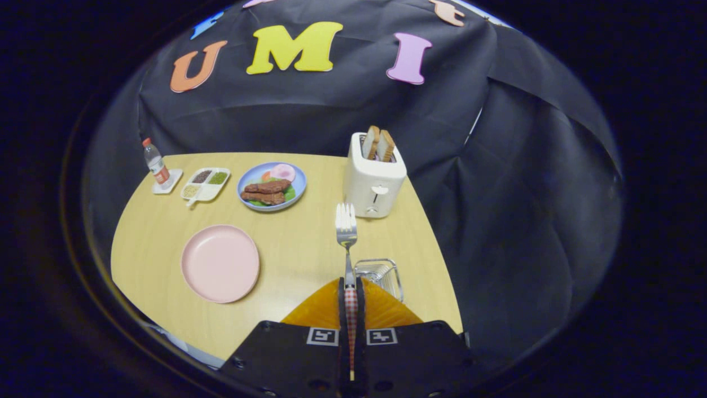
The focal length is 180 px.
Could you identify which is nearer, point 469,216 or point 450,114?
point 450,114

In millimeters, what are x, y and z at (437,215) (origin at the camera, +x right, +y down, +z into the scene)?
(486, 108, 978)

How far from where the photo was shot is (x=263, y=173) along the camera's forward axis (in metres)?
0.532

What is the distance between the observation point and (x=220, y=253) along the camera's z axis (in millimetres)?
315

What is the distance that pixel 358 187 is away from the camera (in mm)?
408

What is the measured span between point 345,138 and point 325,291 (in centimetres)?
73.7

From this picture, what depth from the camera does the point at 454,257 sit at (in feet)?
2.631

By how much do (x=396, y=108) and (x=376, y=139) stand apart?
1.290 feet

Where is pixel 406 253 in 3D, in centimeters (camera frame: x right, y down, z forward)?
(13.0, 15.4, 41.5)

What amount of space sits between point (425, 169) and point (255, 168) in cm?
78.7

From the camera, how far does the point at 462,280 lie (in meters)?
0.702

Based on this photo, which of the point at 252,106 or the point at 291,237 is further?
the point at 252,106

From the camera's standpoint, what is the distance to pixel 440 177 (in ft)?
2.975

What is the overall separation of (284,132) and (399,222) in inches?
23.81

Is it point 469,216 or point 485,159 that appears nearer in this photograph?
point 485,159

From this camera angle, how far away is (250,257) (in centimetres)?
32.7

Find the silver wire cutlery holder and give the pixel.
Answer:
(380, 275)

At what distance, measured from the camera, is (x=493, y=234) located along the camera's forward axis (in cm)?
58.6
